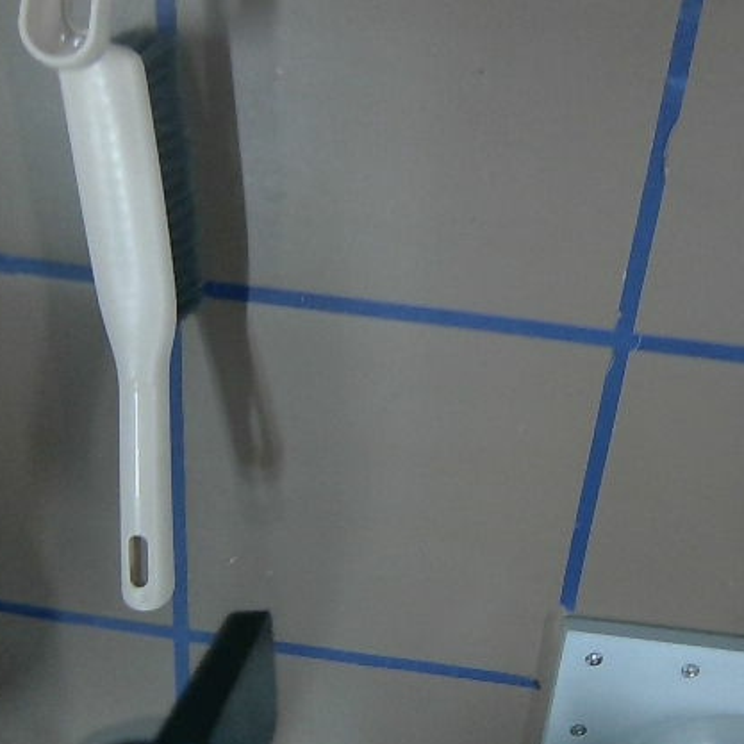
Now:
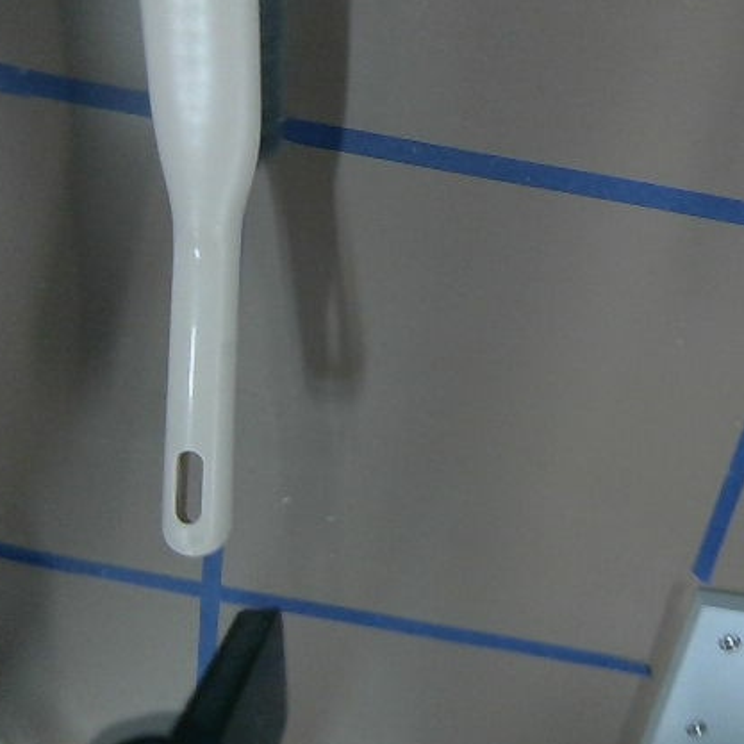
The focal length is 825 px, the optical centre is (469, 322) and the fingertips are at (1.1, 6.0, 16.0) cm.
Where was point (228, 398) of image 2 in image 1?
[164, 496]
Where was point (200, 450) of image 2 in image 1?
[146, 534]
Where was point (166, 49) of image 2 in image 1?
[104, 258]
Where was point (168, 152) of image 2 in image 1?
[111, 326]
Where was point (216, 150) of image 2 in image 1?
[144, 324]
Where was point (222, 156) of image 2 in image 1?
[148, 327]
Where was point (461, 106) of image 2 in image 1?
[334, 266]
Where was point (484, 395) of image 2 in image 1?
[377, 475]
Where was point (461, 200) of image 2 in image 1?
[342, 332]
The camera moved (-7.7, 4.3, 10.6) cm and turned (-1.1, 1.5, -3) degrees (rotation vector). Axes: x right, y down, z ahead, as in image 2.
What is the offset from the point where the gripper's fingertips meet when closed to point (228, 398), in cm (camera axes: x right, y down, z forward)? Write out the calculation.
Same point in image 1: (164, 496)
Lens distortion: small
Without the rotation = (164, 496) rotated by (1.1, -1.5, 3) degrees = (132, 464)
Shift in x = 132 - 228 = -96 px
Pixels from centre = 132 - 469 = -337 px
Depth = (focal length * move right - pixels from centre * move ahead) / shift = (825 * (-7.7) - (-337) * 10.6) / (-96) = (-6352.5 - (-3572.2)) / (-96) = -2780.3 / (-96) = 29.0 cm
Right of the camera = (x - centre x) * depth / focal length = (228 - 469) * 29.0 / 825 = -8.5 cm
Down from the camera = (y - centre y) * depth / focal length = (398 - 322) * 29.0 / 825 = 2.7 cm
Offset = (right, down, depth) - fingertips = (-8.5, 2.7, 29.0) - (1.1, 6.0, 16.0) = (-9.6, -3.3, 13.0) cm
Is that point where the fingertips would close? no
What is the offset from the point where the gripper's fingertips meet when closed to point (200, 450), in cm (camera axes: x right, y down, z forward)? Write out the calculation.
Same point in image 1: (146, 534)
Lens distortion: small
Without the rotation = (146, 534) rotated by (1.1, -1.5, 3) degrees = (112, 502)
Shift in x = 112 - 200 = -88 px
Pixels from centre = 112 - 469 = -357 px
Depth = (focal length * move right - pixels from centre * move ahead) / shift = (825 * (-7.7) - (-357) * 10.6) / (-88) = (-6352.5 - (-3784.2)) / (-88) = -2568.3 / (-88) = 29.2 cm
Right of the camera = (x - centre x) * depth / focal length = (200 - 469) * 29.2 / 825 = -9.5 cm
Down from the camera = (y - centre y) * depth / focal length = (450 - 322) * 29.2 / 825 = 4.5 cm
Offset = (right, down, depth) - fingertips = (-9.5, 4.5, 29.2) - (1.1, 6.0, 16.0) = (-10.6, -1.5, 13.2) cm
Is that point where the fingertips would close? no
